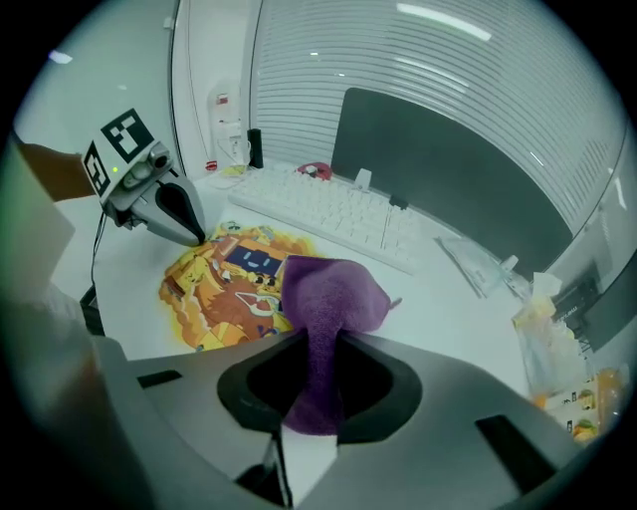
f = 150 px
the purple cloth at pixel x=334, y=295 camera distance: 117 mm
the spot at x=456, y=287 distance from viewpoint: 217 mm
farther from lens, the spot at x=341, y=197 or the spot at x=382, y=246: the spot at x=341, y=197
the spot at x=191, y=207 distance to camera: 170 mm
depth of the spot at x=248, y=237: 215 mm
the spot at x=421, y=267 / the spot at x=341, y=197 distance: 190 mm
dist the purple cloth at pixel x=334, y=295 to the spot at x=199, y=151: 1827 mm
